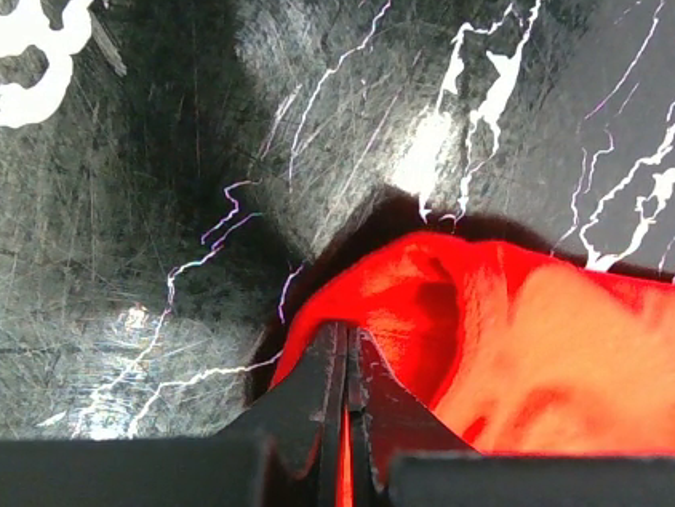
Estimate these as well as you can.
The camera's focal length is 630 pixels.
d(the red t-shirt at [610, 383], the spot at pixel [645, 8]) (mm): 105
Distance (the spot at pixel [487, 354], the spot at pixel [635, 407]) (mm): 74
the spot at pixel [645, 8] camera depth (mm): 136
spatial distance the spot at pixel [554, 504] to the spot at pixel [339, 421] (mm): 61
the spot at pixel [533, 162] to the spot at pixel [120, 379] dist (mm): 108
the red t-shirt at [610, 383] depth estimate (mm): 183
